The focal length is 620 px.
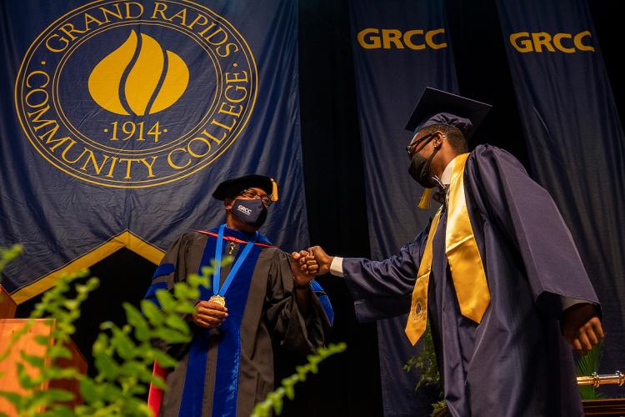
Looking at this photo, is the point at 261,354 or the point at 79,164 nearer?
the point at 261,354

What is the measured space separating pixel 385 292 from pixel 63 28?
10.1ft

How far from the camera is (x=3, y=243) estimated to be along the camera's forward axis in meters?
3.61

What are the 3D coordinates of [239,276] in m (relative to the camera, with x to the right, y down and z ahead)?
(-0.36, 0.34, 3.12)

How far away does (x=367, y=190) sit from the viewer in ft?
12.9

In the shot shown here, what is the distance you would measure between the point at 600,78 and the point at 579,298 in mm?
3067

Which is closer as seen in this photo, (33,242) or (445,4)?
(33,242)

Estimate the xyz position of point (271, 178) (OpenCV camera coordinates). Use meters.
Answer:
(-0.24, -0.17, 3.61)

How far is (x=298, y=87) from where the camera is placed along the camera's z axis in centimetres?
445

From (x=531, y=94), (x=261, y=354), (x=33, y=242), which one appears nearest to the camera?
(x=261, y=354)

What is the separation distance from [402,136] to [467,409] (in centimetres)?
242

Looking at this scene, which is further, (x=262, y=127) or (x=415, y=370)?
(x=262, y=127)

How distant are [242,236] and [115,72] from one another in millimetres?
1646

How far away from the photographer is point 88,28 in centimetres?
436

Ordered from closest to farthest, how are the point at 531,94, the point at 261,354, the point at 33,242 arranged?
the point at 261,354
the point at 33,242
the point at 531,94

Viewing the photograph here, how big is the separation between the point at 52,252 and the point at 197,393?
1.43m

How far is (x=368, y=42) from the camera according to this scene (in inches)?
177

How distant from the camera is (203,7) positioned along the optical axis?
451cm

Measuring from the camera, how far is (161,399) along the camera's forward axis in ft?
9.13

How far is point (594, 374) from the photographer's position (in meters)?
2.85

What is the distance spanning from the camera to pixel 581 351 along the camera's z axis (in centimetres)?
182

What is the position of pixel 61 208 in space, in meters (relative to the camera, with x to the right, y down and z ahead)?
(-1.51, 0.00, 3.74)

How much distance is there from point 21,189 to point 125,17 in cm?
147
